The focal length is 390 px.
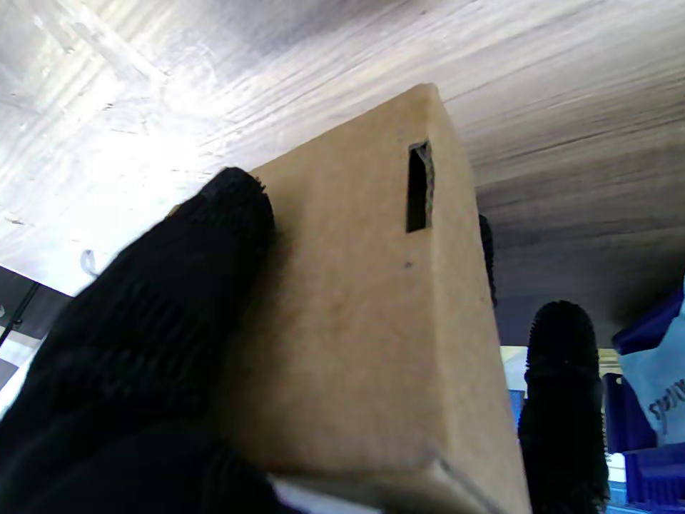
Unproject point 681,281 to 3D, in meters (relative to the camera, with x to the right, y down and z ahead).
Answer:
(0.242, 0.018, 0.271)

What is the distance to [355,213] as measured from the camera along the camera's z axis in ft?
0.304

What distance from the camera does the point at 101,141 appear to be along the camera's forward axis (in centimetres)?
29.8

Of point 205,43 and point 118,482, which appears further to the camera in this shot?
point 205,43

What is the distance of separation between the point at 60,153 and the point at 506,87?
34.4cm

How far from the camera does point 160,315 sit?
0.224 ft

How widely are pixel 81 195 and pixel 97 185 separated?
0.038 meters

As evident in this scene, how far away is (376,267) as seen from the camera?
0.256ft

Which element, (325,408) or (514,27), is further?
(514,27)

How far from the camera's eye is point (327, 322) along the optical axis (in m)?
0.075

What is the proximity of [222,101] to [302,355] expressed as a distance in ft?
0.666

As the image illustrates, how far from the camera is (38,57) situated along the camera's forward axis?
237mm

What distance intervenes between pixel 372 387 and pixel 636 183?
0.730ft

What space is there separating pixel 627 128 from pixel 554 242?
0.098 m

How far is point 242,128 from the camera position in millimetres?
249

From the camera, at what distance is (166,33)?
20.1 cm

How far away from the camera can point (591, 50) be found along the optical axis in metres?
0.158

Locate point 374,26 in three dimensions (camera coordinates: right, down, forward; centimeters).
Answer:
(1.4, -10.1, 17.2)

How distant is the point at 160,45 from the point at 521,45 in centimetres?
17.8

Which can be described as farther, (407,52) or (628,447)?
(628,447)

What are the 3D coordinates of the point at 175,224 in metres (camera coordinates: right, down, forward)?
(-0.035, -0.007, 0.081)

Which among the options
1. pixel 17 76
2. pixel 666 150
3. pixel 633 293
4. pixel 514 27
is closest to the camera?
pixel 514 27

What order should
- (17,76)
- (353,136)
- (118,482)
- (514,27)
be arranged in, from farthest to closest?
(17,76) > (514,27) > (353,136) > (118,482)
